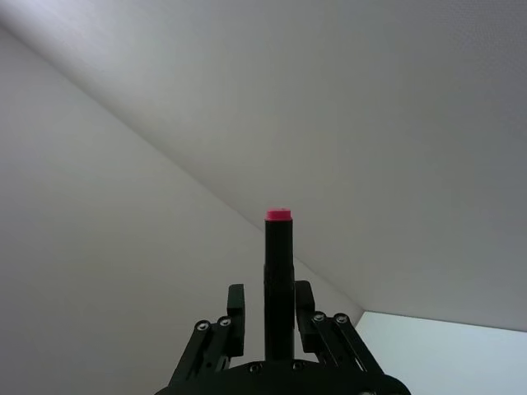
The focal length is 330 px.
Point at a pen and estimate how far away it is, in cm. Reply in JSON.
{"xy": [279, 280], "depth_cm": 15.4}
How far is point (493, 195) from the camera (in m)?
0.280
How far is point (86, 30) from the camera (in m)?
0.538
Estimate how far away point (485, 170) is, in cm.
26.4
